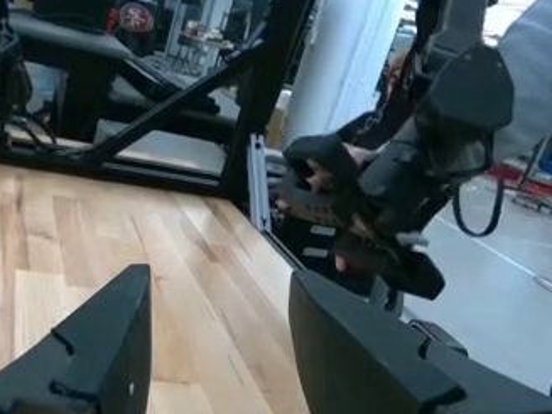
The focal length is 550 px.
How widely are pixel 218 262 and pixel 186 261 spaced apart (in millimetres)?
40

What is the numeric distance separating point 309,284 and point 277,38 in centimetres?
72.5

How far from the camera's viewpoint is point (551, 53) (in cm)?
47.3

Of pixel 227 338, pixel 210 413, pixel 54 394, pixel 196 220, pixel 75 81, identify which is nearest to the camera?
pixel 54 394

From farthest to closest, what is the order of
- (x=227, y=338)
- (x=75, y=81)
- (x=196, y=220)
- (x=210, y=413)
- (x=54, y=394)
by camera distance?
(x=75, y=81), (x=196, y=220), (x=227, y=338), (x=210, y=413), (x=54, y=394)

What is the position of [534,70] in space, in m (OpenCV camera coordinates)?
(0.202, -0.110, 0.475)

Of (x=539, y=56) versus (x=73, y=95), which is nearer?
(x=539, y=56)

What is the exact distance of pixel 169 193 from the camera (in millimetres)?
774

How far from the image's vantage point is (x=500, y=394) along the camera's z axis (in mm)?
67

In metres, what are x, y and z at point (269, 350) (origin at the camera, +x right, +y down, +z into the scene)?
(-0.008, 0.127, 0.492)

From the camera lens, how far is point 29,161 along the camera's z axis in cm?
69.5

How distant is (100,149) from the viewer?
759mm

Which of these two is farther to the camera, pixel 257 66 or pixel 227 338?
pixel 257 66

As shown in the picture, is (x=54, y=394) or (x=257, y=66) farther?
(x=257, y=66)

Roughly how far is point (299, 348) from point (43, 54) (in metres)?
1.026

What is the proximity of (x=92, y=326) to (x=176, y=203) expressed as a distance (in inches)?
26.85

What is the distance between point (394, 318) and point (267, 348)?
1.382 ft

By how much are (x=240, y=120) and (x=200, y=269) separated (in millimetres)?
305

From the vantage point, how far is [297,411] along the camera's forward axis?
1.406 ft

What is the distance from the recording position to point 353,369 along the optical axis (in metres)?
0.081

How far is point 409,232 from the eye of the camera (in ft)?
1.532

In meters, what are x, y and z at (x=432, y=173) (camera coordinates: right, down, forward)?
(0.116, -0.026, 0.441)

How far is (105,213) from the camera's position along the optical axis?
638 millimetres
